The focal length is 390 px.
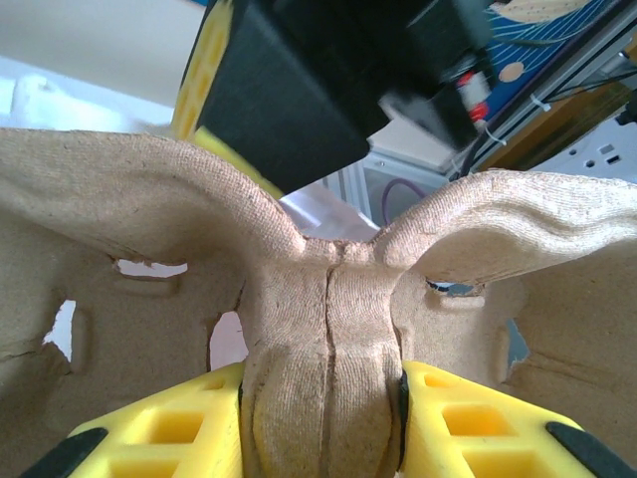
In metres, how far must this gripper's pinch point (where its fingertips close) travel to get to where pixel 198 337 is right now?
0.034

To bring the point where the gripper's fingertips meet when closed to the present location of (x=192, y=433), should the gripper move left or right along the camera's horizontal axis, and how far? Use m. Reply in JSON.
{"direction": "left", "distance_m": 0.024}

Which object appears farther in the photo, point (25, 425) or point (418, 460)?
point (25, 425)

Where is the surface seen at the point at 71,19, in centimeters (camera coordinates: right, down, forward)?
(-30.2, -26.6, 47.1)

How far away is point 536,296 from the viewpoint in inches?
4.68

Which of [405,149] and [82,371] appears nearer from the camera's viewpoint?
[82,371]

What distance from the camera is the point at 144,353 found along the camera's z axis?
0.321 feet

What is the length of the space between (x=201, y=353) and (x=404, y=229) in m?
0.059

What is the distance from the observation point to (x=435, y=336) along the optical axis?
0.359ft

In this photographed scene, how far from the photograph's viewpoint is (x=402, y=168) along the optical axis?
69.8 cm

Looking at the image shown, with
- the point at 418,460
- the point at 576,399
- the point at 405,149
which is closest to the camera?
the point at 418,460

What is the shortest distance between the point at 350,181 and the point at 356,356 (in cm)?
56.2

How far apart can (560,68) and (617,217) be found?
623 mm

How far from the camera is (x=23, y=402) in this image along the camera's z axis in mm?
92

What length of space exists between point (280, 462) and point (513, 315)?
8.6cm

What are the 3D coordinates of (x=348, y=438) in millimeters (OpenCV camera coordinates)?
(6, 37, 72)

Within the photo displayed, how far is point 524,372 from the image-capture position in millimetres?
122

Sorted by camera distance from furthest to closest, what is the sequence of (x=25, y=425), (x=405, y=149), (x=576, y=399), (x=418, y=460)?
(x=405, y=149)
(x=576, y=399)
(x=25, y=425)
(x=418, y=460)

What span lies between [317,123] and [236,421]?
0.083 metres

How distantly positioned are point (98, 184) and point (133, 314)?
0.039 metres

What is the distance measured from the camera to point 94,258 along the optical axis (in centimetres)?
9.5

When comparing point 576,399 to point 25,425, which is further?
point 576,399

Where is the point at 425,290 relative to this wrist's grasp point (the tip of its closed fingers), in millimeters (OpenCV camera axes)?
(27, -21, 12)

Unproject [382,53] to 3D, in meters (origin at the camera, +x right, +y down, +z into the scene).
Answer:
(0.018, -0.053, 0.111)

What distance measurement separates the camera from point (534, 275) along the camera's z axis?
0.117 meters

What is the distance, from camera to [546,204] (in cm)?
8.1

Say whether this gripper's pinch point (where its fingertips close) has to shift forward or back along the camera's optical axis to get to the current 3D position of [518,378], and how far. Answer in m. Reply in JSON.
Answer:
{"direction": "forward", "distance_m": 0.029}
